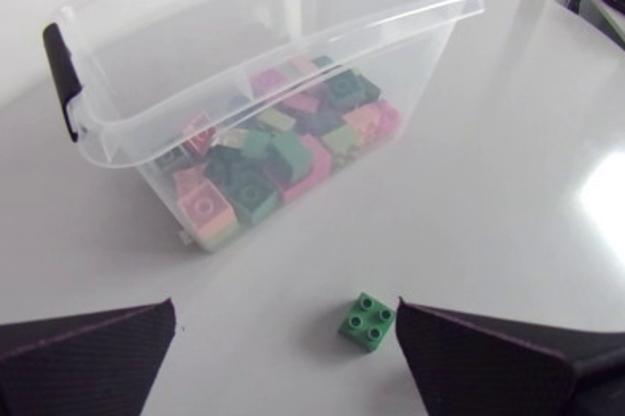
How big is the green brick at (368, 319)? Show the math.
Physical span ≈ 3.4 cm
Opposite edges: (354, 343), (379, 302)
Apparent span = √((379 − 354)² + (343 − 302)²) = 48 px
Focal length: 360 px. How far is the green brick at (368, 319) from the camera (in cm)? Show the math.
Depth = focal length × physical span / apparent span = 360 × 3.4 / 48 = 25.5 cm
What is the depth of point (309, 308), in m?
0.269
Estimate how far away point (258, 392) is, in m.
0.238
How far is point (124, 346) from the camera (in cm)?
8.0
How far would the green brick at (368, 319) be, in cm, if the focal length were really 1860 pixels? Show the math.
Depth = focal length × physical span / apparent span = 1860 × 3.4 / 48 = 131.8 cm
